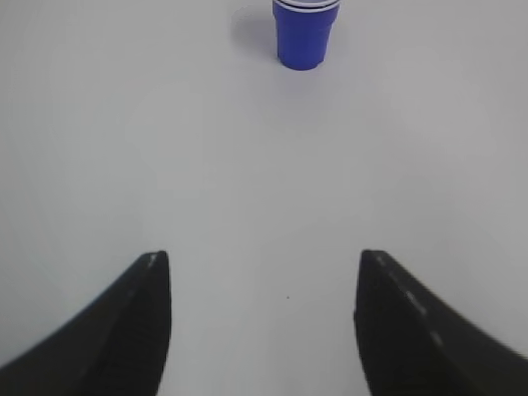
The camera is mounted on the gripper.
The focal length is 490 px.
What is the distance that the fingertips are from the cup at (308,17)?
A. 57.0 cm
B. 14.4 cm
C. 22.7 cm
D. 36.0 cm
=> D.
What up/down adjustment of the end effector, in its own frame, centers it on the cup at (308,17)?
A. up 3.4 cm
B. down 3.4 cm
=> A.
